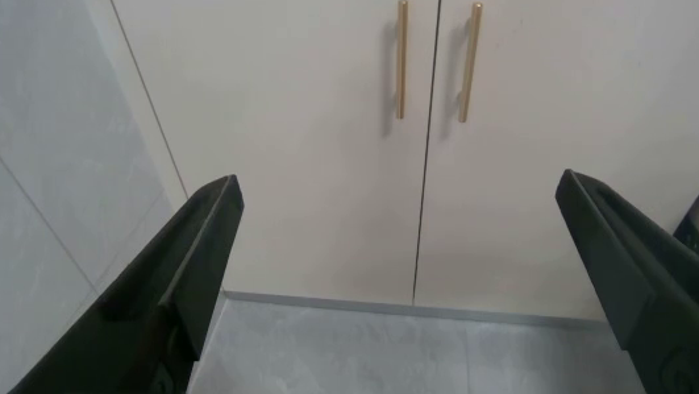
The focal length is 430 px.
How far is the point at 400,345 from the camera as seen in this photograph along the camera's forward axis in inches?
35.48

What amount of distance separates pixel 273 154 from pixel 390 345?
1.648ft

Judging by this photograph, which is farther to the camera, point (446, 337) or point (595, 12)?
point (446, 337)

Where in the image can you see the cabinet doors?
[503,149]

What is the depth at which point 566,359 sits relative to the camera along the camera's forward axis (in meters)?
0.86

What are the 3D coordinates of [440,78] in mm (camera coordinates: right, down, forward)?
(113, -148, 531)

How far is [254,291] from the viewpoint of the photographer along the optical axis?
2.914ft

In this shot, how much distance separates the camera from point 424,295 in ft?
2.73

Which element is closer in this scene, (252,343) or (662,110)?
(662,110)

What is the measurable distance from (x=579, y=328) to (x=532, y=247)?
1.143 ft

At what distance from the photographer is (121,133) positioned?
613 millimetres

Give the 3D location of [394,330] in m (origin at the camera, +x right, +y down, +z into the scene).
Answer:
(0.098, 0.294, 0.930)

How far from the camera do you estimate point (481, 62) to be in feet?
1.67

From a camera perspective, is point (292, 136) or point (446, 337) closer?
point (292, 136)

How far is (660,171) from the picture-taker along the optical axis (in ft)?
1.88

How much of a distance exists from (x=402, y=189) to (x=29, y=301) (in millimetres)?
491

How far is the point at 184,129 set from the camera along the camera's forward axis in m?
0.63

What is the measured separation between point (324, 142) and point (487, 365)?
1.919 feet
